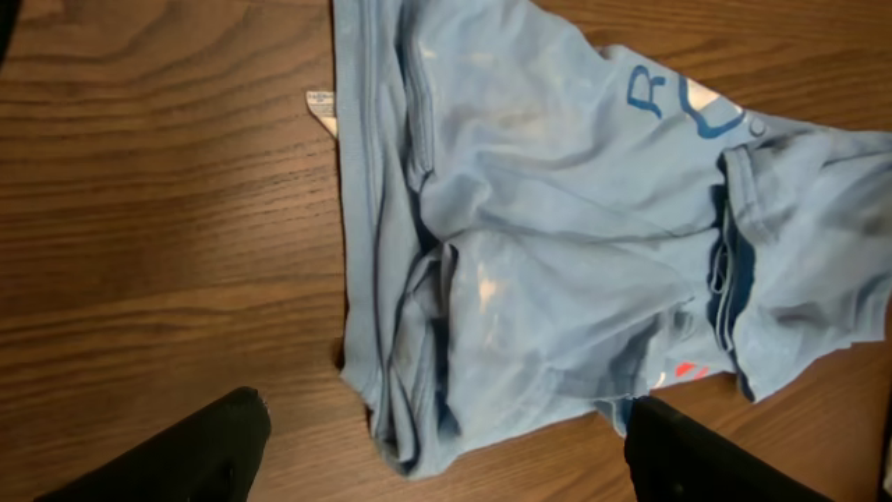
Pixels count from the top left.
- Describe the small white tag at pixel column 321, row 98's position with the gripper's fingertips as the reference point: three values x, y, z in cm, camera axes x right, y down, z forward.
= (-5.9, -10.6, 11.7)
